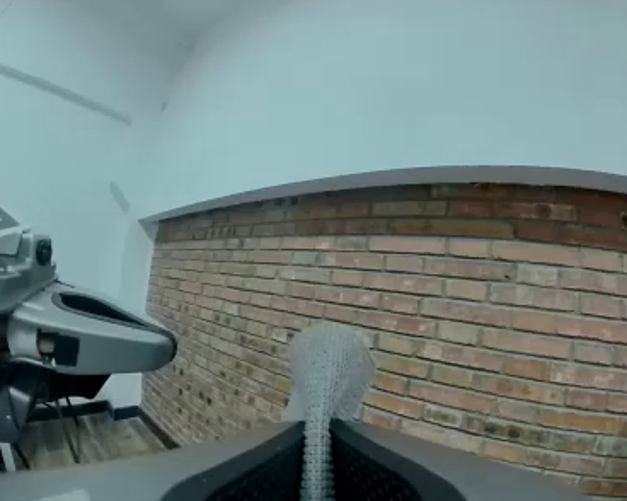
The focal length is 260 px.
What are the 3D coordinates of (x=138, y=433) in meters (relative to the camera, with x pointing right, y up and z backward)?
(-1.195, -1.163, -1.248)

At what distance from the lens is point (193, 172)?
4.117 ft

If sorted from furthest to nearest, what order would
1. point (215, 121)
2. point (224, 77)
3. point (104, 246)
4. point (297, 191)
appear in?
point (104, 246) → point (224, 77) → point (215, 121) → point (297, 191)

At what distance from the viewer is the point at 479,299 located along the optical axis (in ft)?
1.942

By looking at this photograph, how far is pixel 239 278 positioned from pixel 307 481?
3.553 feet

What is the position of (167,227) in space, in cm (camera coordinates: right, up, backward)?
(-97.6, 17.9, -162.6)

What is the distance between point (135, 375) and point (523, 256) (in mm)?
2256

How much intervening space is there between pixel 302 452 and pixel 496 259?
71.3cm

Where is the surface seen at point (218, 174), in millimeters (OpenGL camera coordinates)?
(-413, 341, -1108)

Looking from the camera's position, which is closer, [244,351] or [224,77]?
[244,351]

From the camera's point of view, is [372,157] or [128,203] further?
[128,203]

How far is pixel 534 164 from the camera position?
18.54 inches

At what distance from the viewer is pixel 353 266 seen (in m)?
0.819

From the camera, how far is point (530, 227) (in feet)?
1.837

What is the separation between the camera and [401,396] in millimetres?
630

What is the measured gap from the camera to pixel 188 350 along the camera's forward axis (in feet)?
4.030

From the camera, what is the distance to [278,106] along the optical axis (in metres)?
0.997

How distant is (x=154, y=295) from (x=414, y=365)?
165.9cm

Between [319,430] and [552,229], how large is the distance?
775 millimetres

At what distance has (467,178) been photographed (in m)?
0.614

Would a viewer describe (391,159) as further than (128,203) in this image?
No

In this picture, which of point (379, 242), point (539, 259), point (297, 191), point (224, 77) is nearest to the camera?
point (539, 259)

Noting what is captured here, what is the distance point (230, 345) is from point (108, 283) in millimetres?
1128
